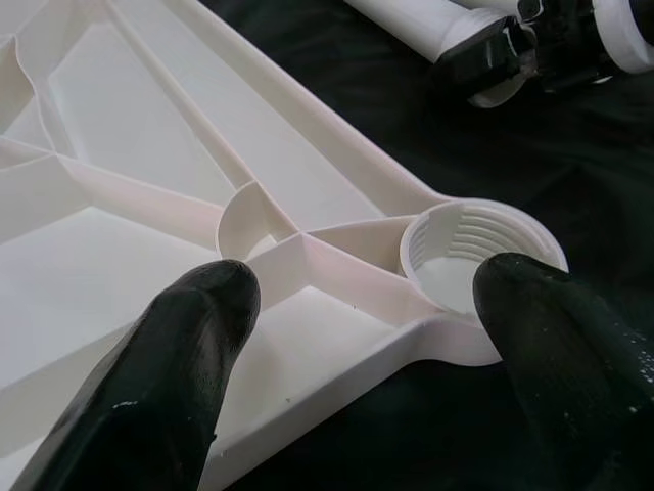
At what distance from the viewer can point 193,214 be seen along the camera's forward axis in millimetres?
162

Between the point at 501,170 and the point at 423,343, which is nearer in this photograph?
the point at 423,343

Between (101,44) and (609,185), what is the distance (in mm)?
325

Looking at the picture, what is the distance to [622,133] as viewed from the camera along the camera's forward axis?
19.8cm

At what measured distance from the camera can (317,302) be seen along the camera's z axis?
0.143 meters

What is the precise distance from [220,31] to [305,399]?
0.240 meters

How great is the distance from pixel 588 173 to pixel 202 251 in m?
0.167

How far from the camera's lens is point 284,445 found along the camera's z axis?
11.3 centimetres

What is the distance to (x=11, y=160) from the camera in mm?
204

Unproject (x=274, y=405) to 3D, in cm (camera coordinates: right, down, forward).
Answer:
(-1.5, 4.3, 11.0)

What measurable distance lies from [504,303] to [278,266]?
7.5 centimetres

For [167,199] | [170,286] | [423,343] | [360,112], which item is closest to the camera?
[170,286]

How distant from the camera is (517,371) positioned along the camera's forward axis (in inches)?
3.25

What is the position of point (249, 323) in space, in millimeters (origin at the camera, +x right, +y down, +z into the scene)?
(-19, 18, 95)

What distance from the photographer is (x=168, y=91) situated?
0.787ft

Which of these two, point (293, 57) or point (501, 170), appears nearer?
point (501, 170)

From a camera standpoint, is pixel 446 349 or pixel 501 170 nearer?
pixel 446 349

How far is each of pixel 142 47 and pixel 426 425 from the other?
0.937ft

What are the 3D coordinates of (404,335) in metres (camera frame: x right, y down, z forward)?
(0.021, 0.026, 0.118)

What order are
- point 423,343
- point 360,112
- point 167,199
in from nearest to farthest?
point 423,343 → point 167,199 → point 360,112

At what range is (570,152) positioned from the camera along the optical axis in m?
0.191

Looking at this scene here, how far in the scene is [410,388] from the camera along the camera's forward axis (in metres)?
0.124

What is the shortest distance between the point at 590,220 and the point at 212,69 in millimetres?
216
